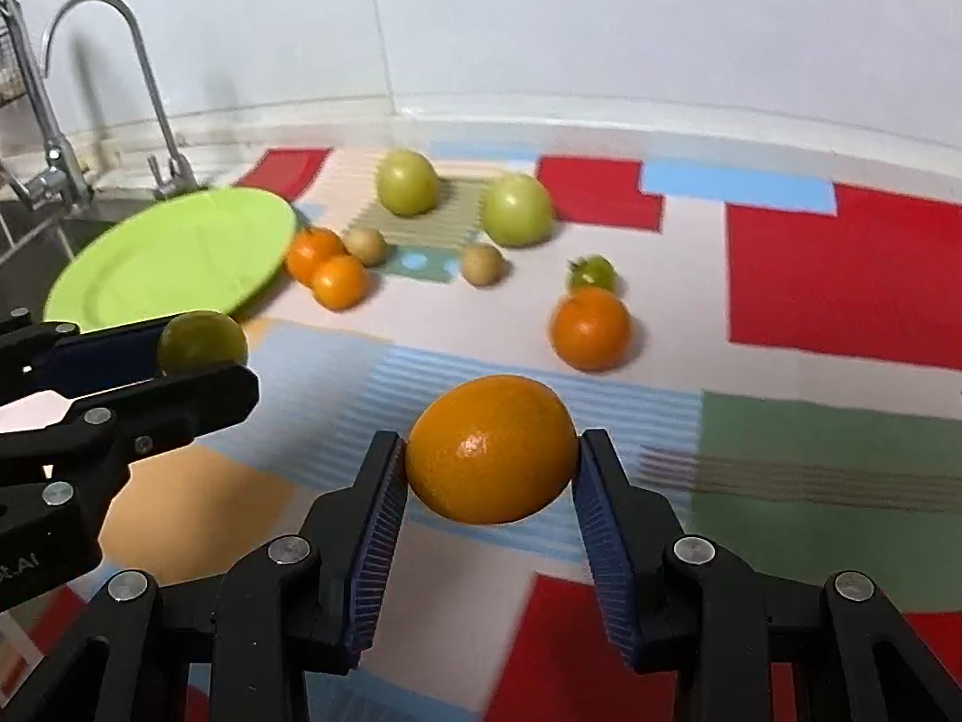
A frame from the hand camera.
Which is the closer of the two, the sink tap located at column 182, row 180 or the lime-green plate?
Answer:
the lime-green plate
Depth estimate for the orange located at column 493, row 449, please.
Answer:
approx. 10 cm
gripper aperture needed for the orange located at column 493, row 449?
Answer:
approx. 3 cm
